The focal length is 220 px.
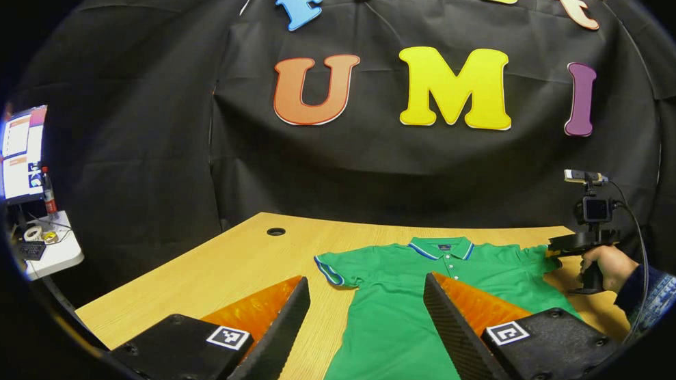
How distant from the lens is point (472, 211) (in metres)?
0.64

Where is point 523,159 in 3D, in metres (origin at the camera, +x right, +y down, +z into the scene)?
(0.634, -0.112, 0.545)

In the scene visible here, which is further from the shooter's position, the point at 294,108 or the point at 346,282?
the point at 294,108

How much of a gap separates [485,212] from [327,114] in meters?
0.67

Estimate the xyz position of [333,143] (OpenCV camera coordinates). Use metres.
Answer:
(-0.016, -0.172, 0.708)

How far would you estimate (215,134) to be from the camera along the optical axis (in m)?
0.80

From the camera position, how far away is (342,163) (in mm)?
715

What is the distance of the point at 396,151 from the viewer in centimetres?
66.8

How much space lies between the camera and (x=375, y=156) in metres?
0.69

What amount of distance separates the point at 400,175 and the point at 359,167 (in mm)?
139

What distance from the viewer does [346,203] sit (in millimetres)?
757

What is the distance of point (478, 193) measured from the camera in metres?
0.62

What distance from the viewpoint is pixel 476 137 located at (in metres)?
0.58

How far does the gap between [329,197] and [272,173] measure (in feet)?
0.80

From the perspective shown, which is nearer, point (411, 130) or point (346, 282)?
point (346, 282)

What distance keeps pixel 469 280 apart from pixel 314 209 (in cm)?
58.6

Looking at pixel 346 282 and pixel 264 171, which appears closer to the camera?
pixel 346 282
